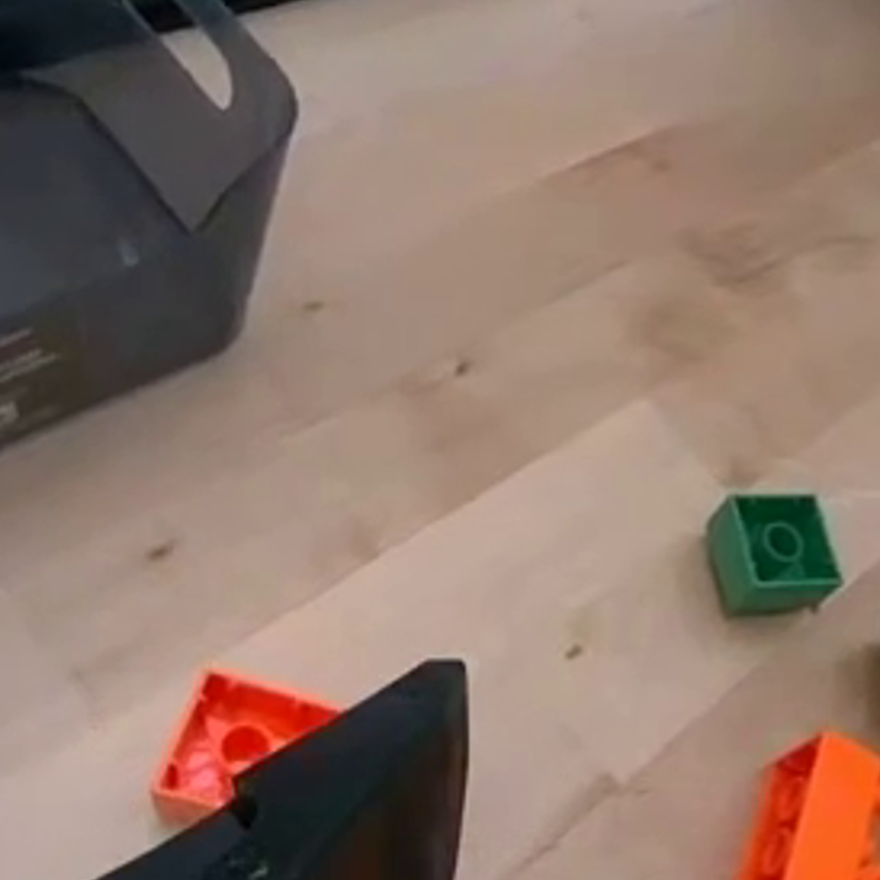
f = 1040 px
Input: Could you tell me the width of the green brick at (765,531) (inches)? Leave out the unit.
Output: 1.5
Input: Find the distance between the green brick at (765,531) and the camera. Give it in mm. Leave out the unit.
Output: 329
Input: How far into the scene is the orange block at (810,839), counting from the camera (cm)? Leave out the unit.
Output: 26.9
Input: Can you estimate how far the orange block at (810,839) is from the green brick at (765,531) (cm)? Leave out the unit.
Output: 10.0
